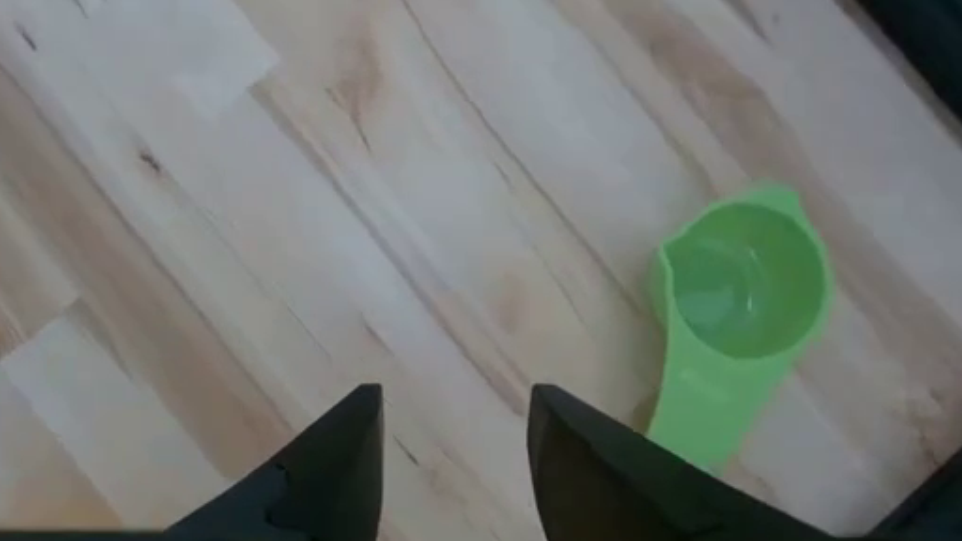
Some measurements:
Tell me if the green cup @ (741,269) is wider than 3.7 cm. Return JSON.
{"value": true}

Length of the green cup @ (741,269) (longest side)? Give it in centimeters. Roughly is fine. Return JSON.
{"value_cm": 10}

